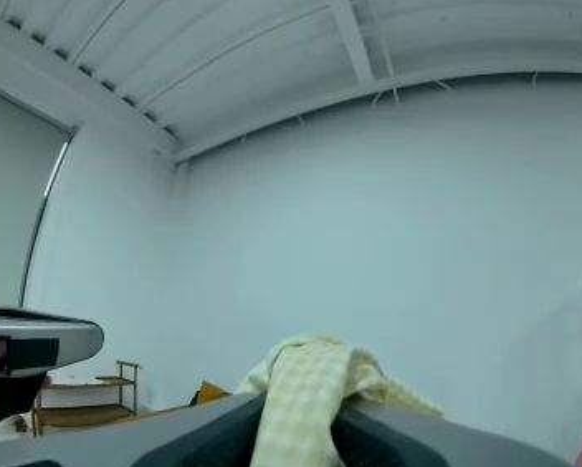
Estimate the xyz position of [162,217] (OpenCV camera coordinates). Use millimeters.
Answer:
(-1083, -149, 2003)

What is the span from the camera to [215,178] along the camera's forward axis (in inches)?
78.83

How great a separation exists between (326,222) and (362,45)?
3.426ft

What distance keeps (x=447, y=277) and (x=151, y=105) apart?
2324 millimetres

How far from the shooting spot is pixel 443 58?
1.252 m

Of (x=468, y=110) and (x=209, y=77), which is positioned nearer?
(x=468, y=110)

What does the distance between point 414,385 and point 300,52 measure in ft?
6.428

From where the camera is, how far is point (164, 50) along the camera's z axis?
136.9 cm

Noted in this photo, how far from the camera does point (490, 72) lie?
116.3 centimetres

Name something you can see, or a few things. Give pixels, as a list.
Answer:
- cloth (296, 457)

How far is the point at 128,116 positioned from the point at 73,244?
1050 millimetres

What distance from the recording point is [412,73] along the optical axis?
1318 millimetres

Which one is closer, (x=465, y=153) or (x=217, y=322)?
(x=465, y=153)

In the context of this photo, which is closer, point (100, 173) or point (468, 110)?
point (468, 110)

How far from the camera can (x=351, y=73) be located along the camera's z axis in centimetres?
149.9

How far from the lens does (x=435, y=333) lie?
3.172 feet

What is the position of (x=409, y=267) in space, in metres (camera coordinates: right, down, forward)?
(0.574, 0.157, 1.129)

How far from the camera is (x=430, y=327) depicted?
3.240ft
